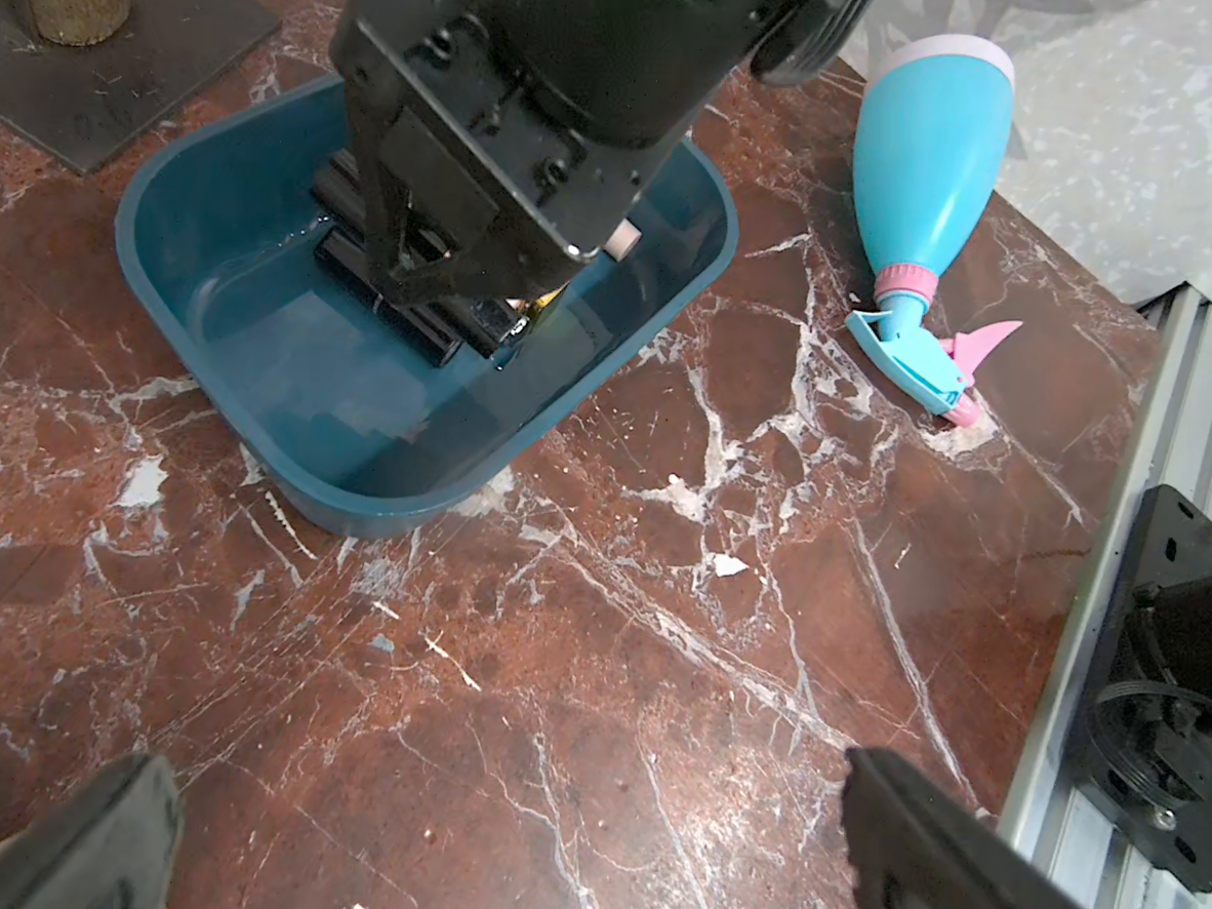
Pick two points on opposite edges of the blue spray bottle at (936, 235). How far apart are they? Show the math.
Actual size ≈ 21.1 cm
Edges: (929, 410), (946, 35)
Size in pixels = √((946 - 929)² + (410 - 35)²) = 375 px
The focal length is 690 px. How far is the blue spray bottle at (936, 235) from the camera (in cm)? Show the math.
Distance = focal length × actual size / size in pixels = 690 × 21.1 / 375 = 38.8 cm
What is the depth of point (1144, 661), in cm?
33.5
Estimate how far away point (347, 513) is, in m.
0.215
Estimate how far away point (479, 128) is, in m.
0.134
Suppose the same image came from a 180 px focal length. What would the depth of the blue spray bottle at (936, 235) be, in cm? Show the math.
Distance = focal length × actual size / size in pixels = 180 × 21.1 / 375 = 10.1 cm
